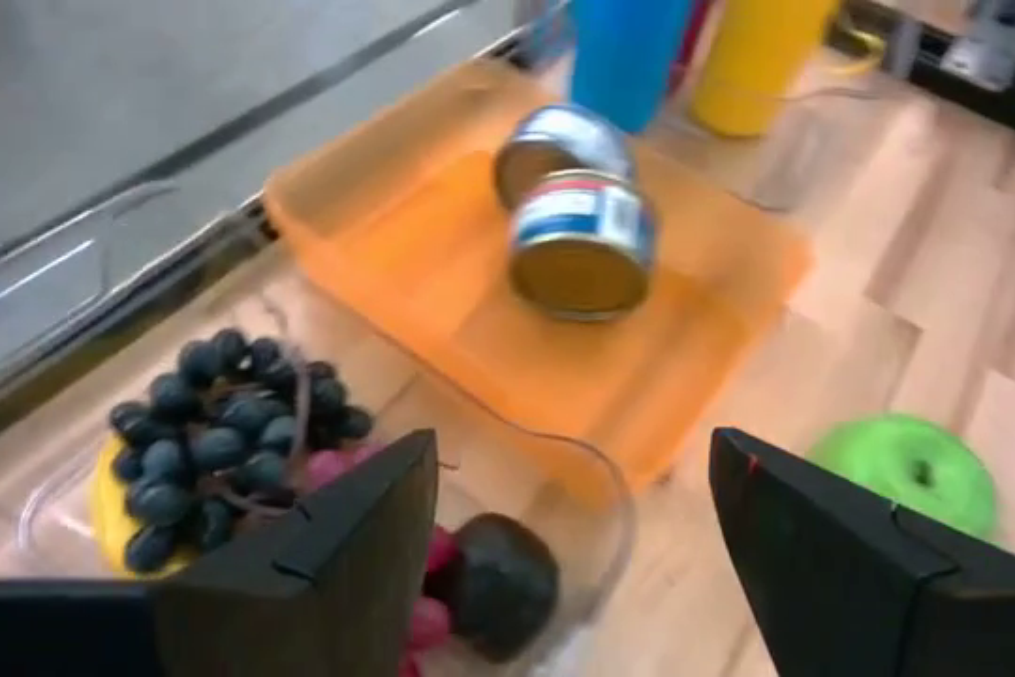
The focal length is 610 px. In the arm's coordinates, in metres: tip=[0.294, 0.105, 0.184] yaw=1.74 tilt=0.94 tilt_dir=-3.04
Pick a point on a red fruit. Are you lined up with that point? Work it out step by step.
Red fruit: pixel (433, 638)
Spot straight below the gripper: (516, 608)
Error right in the image ≈ -0.030 m
Error up in the image ≈ -0.012 m
Image right, in the arm's axes = (cos(yaw), sin(yaw)) = (cos(1.74), sin(1.74)) = (-0.168, 0.986)
Image up, in the arm's axes = (-sin(yaw), cos(yaw)) = (-0.986, -0.168)
Move = error right × image right + error up × image up = -0.030 × (-0.168, 0.986) + (-0.012) × (-0.986, -0.168) = (0.017, -0.028) m
New position = tip + move = (0.294, 0.105) + (0.017, -0.028) = (0.311, 0.077) m
Distance to move = √(0.017² + (-0.028)²) = 0.033 m
Lined up (within 0.02 m)? 0.033 ≥ 0.02, so no
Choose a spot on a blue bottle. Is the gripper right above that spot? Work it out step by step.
Blue bottle: pixel (628, 29)
Spot straight below the gripper: (516, 608)
Error right in the image ≈ 0.068 m
Error up in the image ≈ 0.341 m
Image right, in the arm's axes = (cos(yaw), sin(yaw)) = (cos(1.74), sin(1.74)) = (-0.168, 0.986)
Image up, in the arm's axes = (-sin(yaw), cos(yaw)) = (-0.986, -0.168)
Move = error right × image right + error up × image up = 0.068 × (-0.168, 0.986) + 0.341 × (-0.986, -0.168) = (-0.348, 0.010) m
New position = tip + move = (0.294, 0.105) + (-0.348, 0.010) = (-0.054, 0.115) m
Distance to move = √((-0.348)² + 0.010²) = 0.348 m
Lined up (within 0.02 m)? 0.348 ≥ 0.02, so no
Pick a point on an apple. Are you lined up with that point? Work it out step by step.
Apple: pixel (891, 452)
Spot straight below the gripper: (516, 608)
Error right in the image ≈ 0.162 m
Error up in the image ≈ 0.061 m
Image right, in the arm's axes = (cos(yaw), sin(yaw)) = (cos(1.74), sin(1.74)) = (-0.168, 0.986)
Image up, in the arm's axes = (-sin(yaw), cos(yaw)) = (-0.986, -0.168)
Move = error right × image right + error up × image up = 0.162 × (-0.168, 0.986) + 0.061 × (-0.986, -0.168) = (-0.087, 0.149) m
New position = tip + move = (0.294, 0.105) + (-0.087, 0.149) = (0.207, 0.254) m
Distance to move = √((-0.087)² + 0.149²) = 0.173 m
Lined up (within 0.02 m)? 0.173 ≥ 0.02, so no
